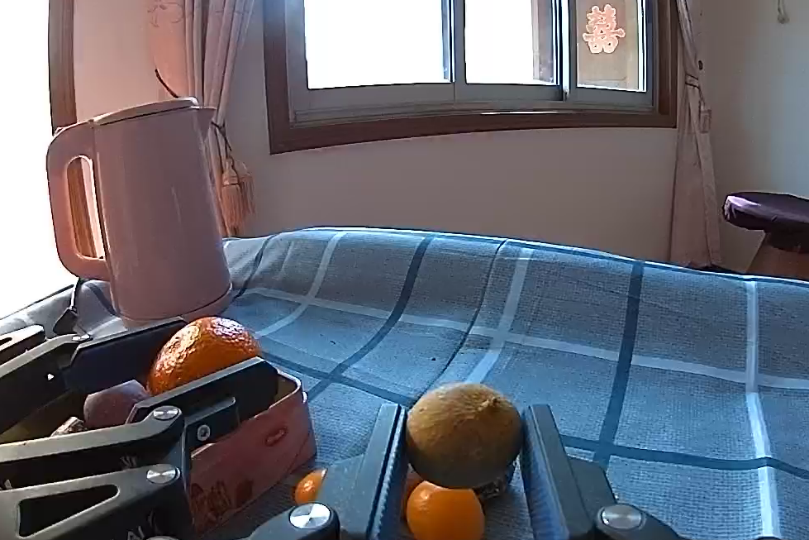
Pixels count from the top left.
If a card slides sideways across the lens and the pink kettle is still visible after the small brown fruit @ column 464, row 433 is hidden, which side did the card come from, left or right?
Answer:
right
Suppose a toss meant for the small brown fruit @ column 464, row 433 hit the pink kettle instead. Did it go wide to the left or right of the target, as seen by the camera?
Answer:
left
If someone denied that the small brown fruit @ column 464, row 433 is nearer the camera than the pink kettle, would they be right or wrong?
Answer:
wrong
